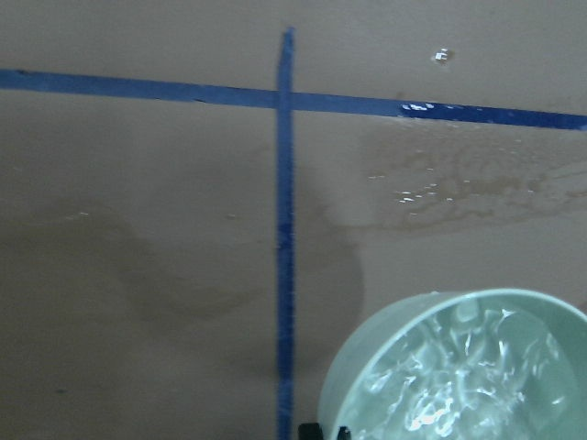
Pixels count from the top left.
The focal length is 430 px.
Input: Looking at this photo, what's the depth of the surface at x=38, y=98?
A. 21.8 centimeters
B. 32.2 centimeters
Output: A.
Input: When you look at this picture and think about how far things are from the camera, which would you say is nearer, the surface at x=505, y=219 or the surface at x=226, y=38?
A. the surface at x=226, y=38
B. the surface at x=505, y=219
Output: A.
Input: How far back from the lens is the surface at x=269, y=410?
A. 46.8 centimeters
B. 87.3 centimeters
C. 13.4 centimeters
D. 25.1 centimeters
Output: D.
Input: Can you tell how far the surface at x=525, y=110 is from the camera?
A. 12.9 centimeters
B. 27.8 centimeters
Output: B.
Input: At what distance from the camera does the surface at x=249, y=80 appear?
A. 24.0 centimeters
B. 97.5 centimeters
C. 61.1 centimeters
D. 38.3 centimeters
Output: A.
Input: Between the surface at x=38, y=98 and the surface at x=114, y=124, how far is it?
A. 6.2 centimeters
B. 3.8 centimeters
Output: B.
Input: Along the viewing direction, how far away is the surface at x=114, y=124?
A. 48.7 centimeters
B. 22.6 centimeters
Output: B.
